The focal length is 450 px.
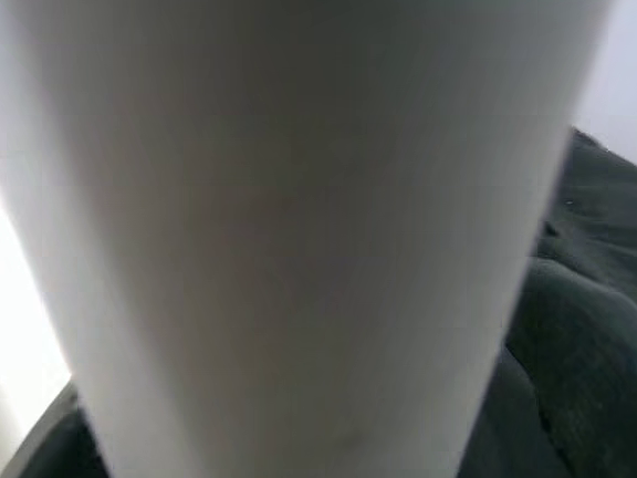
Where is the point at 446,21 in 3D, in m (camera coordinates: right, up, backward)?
(0.021, 0.035, -0.071)

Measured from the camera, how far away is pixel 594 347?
6.3 cm

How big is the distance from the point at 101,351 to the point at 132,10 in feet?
0.15

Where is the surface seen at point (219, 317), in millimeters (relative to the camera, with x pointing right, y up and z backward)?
(-13, -10, -60)

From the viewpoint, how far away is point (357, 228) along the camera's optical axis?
6.4 cm

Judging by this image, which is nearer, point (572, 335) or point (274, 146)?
point (274, 146)

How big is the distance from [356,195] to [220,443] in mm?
47

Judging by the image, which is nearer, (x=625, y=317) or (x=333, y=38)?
(x=333, y=38)

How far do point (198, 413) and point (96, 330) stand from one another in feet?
0.07

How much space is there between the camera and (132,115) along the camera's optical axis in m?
0.04

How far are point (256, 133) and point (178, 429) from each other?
0.164ft

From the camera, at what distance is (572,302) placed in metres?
0.07

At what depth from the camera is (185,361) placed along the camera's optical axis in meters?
0.06

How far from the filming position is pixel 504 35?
2.68 inches

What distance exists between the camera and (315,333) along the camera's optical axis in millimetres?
65

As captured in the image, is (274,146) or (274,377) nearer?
(274,146)

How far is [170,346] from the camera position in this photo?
62 mm

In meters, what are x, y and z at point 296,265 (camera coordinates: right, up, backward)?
(-0.003, -0.004, -0.061)

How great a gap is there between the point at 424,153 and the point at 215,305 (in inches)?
1.50

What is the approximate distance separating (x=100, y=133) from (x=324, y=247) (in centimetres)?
3.1

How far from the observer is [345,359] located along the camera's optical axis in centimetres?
6.5
